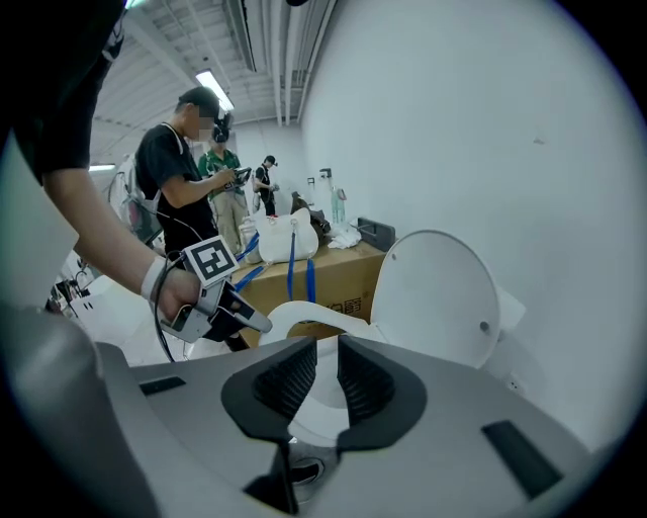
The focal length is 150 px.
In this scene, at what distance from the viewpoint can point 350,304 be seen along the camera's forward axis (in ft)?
2.160

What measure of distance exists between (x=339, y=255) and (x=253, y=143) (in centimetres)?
395.5

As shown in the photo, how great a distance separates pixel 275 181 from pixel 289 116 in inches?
59.20

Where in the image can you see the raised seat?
(303, 309)

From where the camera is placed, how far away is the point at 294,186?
11.076 feet

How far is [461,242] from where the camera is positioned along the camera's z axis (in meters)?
0.220

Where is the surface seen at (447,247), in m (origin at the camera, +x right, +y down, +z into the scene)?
(0.235, -0.021, 0.251)

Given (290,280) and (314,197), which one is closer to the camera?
(290,280)

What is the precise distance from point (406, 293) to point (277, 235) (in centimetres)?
49.3

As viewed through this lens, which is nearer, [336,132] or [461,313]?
[461,313]

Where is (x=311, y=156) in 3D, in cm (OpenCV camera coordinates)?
(-22.9, -176.9, 238.1)

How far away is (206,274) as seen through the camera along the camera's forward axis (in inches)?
7.44

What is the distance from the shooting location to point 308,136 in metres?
2.329

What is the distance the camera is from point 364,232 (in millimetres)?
772

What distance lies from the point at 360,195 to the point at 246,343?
1148 millimetres

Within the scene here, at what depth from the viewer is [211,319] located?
20.9 centimetres

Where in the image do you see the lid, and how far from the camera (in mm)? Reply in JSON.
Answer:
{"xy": [440, 294], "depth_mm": 271}

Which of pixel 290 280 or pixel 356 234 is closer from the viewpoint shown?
pixel 290 280

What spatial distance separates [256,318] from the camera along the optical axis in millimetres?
244
